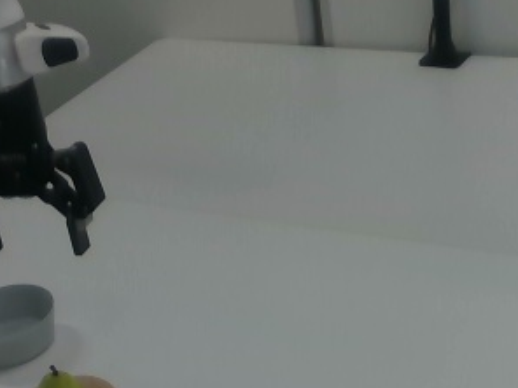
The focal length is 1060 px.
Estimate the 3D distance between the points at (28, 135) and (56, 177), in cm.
5.9
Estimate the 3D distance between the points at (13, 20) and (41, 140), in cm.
10.8
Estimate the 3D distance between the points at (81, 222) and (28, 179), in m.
0.061
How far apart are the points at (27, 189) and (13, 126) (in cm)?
6.9
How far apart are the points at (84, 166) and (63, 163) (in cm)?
2.3
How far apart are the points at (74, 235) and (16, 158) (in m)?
0.086
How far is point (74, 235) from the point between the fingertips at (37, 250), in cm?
5.5
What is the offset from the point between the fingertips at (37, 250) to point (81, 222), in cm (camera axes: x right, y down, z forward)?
4.9, -2.5, -3.6
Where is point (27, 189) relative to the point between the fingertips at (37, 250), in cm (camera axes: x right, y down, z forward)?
0.1, -5.4, -4.6
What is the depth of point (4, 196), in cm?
97.1
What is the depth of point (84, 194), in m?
0.947
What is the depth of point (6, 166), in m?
0.954
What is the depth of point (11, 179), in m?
0.959
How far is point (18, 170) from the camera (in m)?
0.943
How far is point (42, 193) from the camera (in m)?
0.951
